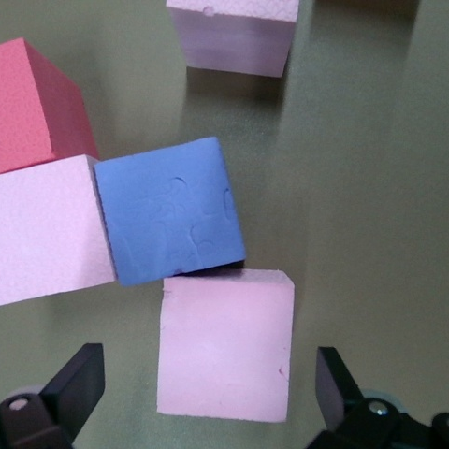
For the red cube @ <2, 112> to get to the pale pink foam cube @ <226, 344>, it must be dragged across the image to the right.
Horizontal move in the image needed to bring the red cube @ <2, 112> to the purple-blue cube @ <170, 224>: right.
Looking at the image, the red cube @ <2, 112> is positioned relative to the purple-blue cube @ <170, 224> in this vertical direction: up.
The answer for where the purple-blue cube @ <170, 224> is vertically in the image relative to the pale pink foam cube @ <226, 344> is up.
